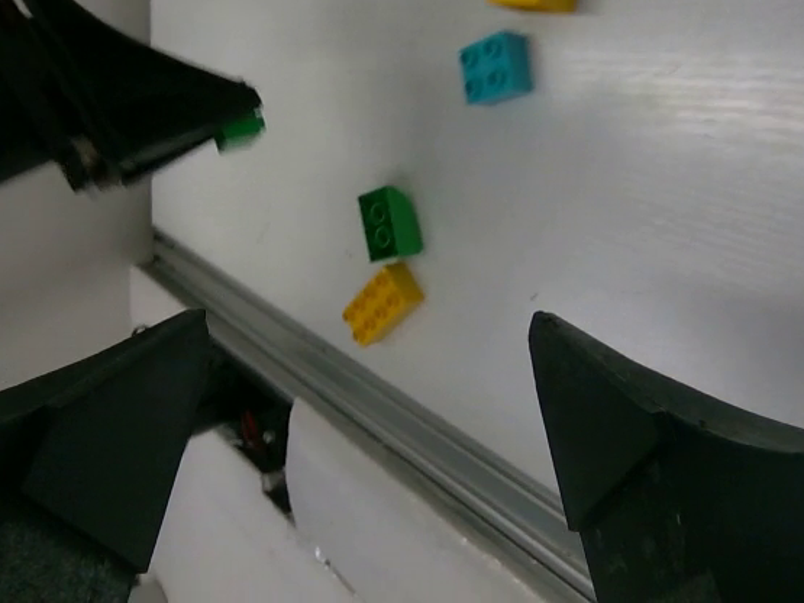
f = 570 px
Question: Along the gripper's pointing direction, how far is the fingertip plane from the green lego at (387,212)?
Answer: 18.1 centimetres

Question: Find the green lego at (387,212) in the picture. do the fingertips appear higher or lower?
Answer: lower

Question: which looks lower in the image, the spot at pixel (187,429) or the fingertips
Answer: the spot at pixel (187,429)

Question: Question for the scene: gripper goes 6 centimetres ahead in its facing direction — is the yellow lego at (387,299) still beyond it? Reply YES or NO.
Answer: YES

